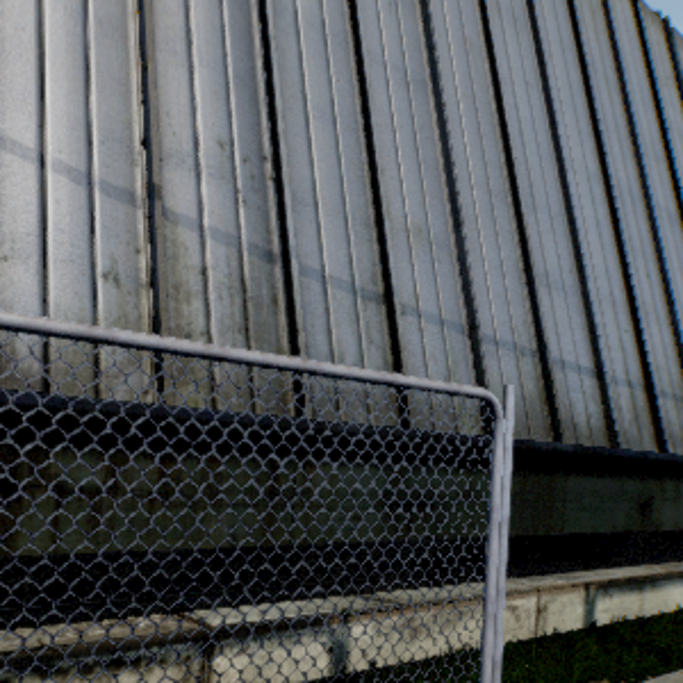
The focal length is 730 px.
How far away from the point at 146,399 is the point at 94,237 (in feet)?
4.42

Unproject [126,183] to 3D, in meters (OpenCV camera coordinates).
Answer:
(-1.82, -1.30, 6.01)

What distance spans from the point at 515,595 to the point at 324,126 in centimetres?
525

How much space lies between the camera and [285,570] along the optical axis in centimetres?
628

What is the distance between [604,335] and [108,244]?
319 inches

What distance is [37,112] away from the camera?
5.60m

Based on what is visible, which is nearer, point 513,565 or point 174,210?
point 174,210

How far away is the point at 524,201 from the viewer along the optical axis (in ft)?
35.8

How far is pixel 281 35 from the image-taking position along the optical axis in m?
8.07

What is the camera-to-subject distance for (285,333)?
22.4ft

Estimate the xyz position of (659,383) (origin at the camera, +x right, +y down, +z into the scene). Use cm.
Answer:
(486, 75, 1236)

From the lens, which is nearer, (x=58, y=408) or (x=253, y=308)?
(x=58, y=408)

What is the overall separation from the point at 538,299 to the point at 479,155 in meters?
2.06

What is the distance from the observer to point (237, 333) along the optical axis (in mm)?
6401

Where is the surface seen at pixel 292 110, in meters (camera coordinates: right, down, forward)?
(-0.57, -2.36, 7.85)

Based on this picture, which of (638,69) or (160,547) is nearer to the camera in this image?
(160,547)

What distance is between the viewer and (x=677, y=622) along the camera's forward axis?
9.03 m

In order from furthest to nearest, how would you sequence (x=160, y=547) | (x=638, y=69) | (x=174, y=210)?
(x=638, y=69) → (x=174, y=210) → (x=160, y=547)

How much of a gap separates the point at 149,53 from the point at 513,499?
20.5ft

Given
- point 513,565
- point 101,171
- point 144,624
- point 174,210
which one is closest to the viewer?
point 144,624

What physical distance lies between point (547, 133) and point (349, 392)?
671 centimetres

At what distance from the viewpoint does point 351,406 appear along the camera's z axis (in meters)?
7.17

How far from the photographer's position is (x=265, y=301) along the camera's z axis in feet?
22.2
